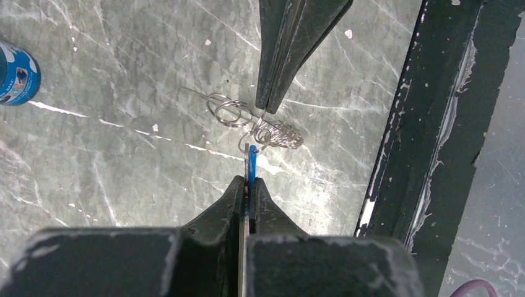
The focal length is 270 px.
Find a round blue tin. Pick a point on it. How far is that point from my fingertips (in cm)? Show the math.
Where the fingertips would meet: at (250, 181), depth ~ 14.9 cm
Round blue tin: at (20, 75), depth ~ 26.4 cm
Forward = object depth - fingertip depth = 26.4 - 14.9 = 11.5 cm
Right of the fingertips ~ -23.4 cm
Down from the fingertips ~ -9.2 cm
Straight-line distance = sqrt(forward**2 + right**2 + down**2) = sqrt(11.5**2 + (-23.4)**2 + (-9.2)**2) = 27.6 cm
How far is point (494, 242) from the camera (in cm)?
32.1
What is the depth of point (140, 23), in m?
0.29
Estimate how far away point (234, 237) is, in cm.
7.1
